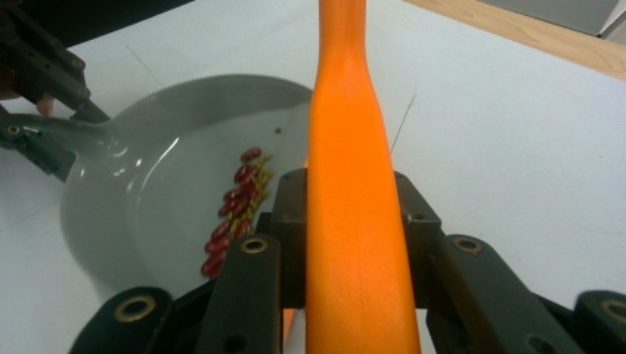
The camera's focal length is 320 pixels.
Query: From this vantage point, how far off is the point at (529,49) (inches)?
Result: approx. 12.2 inches
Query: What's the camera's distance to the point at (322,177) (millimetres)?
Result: approx. 83 millimetres
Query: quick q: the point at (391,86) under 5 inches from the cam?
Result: nope
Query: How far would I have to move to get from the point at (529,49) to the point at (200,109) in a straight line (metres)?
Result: approx. 0.313 metres
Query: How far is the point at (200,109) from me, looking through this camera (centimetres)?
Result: approx. 25.4 centimetres
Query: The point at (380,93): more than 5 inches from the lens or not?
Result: yep
